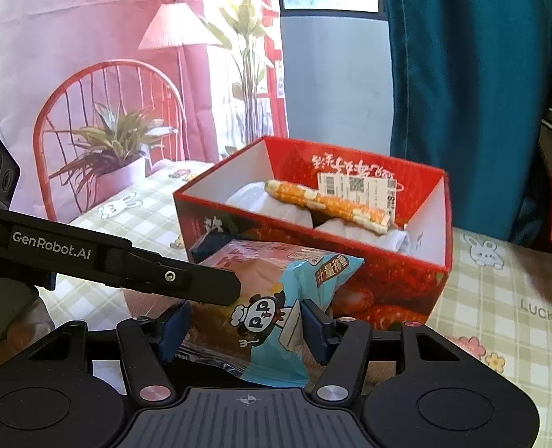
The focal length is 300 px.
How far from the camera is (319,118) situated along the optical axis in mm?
2004

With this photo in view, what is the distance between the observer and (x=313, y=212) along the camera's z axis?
0.368 m

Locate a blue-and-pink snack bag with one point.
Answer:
(279, 295)

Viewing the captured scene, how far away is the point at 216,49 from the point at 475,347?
0.885 meters

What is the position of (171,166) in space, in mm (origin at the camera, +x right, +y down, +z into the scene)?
(-261, -147, 724)

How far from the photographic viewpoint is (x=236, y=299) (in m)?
0.129

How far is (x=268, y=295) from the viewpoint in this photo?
12.9 cm

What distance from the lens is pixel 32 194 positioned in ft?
1.467

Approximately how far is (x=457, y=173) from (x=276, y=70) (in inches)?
30.52

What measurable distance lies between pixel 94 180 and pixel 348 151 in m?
0.520

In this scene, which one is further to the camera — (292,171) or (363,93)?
(363,93)

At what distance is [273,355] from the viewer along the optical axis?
0.403ft

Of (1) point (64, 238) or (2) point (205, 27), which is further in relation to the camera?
(2) point (205, 27)

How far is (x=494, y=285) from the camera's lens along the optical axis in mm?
360

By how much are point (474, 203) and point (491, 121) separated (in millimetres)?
160

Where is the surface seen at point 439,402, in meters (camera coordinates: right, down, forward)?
(0.036, 0.037, 0.049)

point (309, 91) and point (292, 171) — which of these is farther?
point (309, 91)

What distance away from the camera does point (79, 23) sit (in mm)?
400
